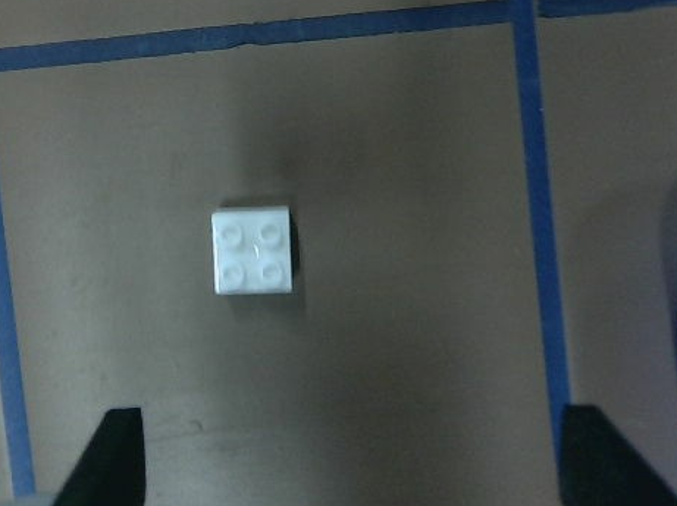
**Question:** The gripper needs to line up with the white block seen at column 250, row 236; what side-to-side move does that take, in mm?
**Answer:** 35 millimetres left

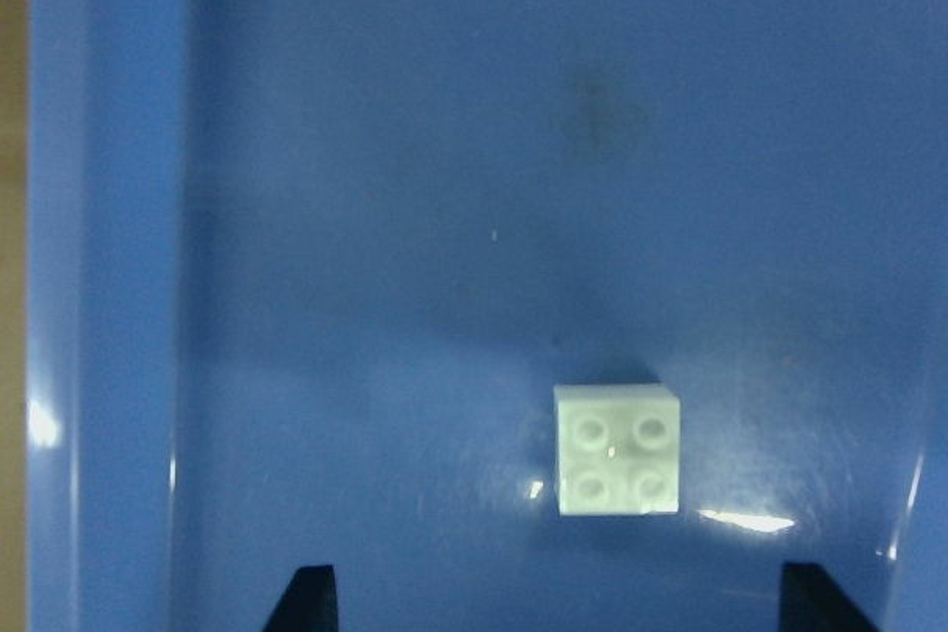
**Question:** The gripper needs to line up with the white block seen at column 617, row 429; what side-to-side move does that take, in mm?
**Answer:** 18 millimetres right

